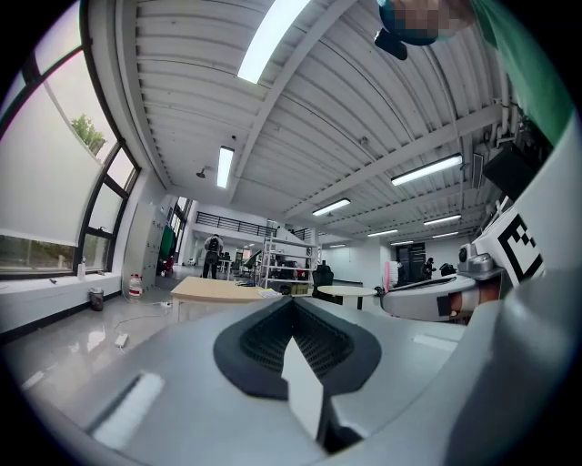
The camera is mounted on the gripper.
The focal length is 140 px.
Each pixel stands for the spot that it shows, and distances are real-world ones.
Q1. Estimate the distance that separates point (369, 251) and point (319, 198). Tell me briefly.
A1. That's roughly 2.73 meters.

Q2. Estimate the distance that separates point (413, 222) and point (377, 190). Tell me briefly.
A2. That's roughly 2.47 meters.

Q3. Estimate the distance that separates point (171, 213) and point (187, 232). Tell me briefly.
A3. That's roughly 0.99 meters.

